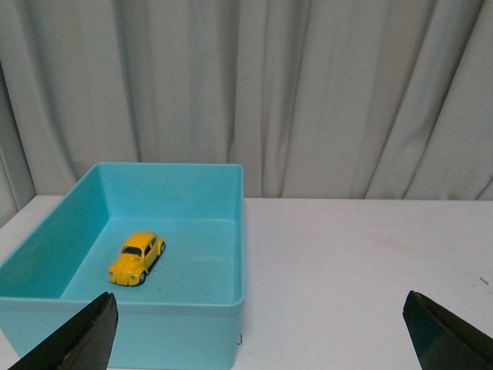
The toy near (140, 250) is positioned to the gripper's left.
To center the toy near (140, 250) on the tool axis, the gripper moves 0.116 metres left and 0.199 metres down.
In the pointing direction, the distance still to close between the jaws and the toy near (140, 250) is 0.309 metres.
